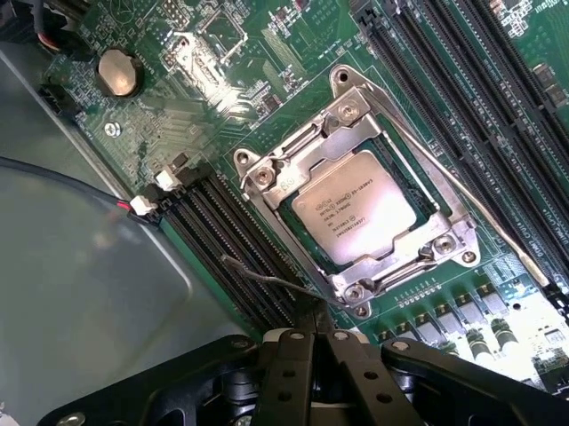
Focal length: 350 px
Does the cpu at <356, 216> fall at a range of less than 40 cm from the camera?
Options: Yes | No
Yes

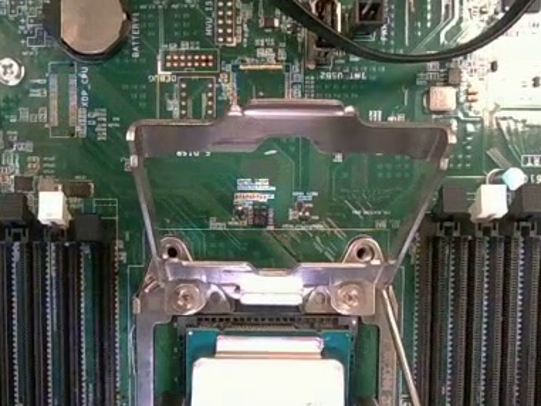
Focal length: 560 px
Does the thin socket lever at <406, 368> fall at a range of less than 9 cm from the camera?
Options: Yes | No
No

